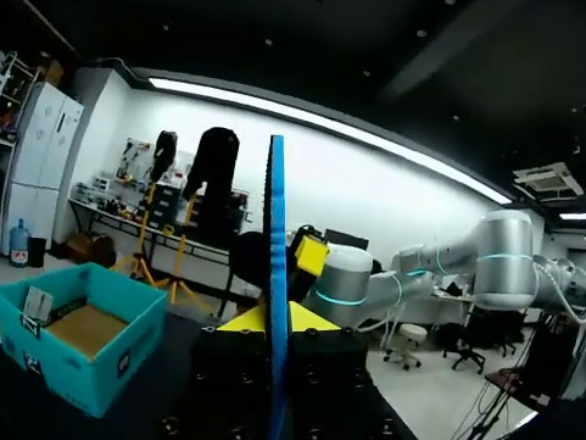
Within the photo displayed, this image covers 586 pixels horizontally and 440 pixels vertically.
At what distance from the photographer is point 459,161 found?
10.739 ft

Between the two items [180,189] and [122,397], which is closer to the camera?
[122,397]

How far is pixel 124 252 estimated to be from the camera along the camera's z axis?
2.975 meters

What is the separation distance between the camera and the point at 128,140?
2.963 m

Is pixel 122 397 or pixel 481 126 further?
pixel 481 126

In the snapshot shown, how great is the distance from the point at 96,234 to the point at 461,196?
554.3 cm

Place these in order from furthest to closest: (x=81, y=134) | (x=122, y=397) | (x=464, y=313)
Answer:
(x=464, y=313) → (x=81, y=134) → (x=122, y=397)

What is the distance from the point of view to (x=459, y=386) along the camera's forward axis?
1.775 meters

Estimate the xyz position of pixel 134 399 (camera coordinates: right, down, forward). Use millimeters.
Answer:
(-319, 379, 360)

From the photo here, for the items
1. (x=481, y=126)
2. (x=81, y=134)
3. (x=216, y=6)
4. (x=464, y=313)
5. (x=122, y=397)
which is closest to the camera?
(x=122, y=397)

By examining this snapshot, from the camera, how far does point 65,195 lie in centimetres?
226.0

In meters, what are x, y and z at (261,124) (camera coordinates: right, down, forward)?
(-0.413, -1.248, 3.210)

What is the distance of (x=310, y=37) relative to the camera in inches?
96.17

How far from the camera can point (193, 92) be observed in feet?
9.425

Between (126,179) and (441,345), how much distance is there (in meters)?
4.959

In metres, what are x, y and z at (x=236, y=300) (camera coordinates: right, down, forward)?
(-0.689, 1.009, 3.053)

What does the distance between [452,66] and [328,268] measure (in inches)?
117.76

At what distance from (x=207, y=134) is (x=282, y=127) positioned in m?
1.437

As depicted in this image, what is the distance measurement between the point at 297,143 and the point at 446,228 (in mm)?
2617

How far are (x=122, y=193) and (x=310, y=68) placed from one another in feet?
9.834

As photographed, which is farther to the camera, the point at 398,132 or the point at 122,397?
the point at 398,132

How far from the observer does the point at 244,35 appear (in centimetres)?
262.9

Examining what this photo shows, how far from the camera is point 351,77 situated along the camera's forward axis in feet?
9.899
